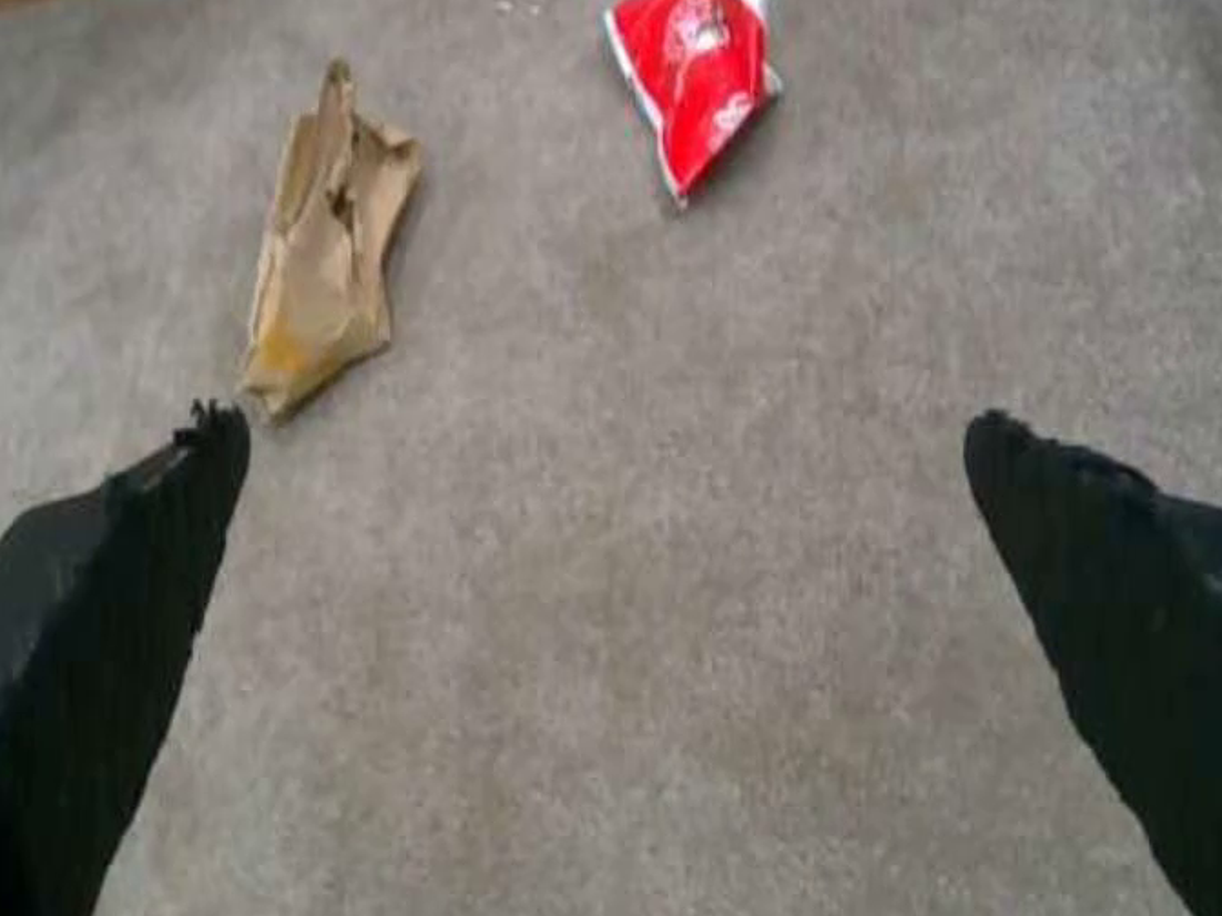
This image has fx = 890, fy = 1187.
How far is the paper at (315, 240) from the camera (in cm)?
54.9
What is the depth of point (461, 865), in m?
0.364
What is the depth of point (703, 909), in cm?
33.3
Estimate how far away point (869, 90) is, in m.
0.538
